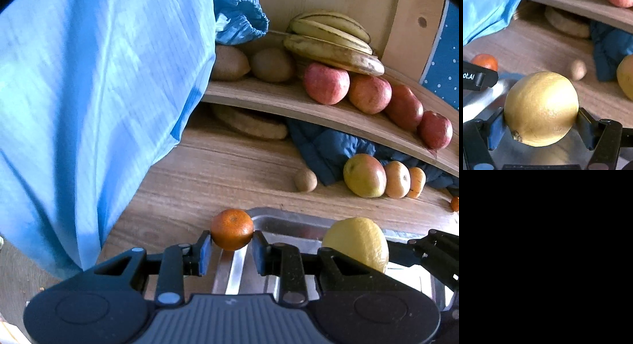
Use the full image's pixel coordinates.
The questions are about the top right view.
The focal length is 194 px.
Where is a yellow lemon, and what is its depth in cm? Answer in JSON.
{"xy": [541, 108], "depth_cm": 10.9}
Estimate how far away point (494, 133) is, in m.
0.098
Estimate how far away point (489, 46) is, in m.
0.302
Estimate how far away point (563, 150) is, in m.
0.164
